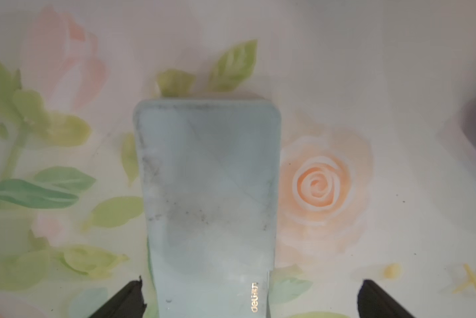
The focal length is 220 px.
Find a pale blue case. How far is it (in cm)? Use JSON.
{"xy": [208, 145], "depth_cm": 9.9}
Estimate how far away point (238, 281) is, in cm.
11.9
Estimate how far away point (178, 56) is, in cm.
10.9
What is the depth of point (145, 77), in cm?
11.0
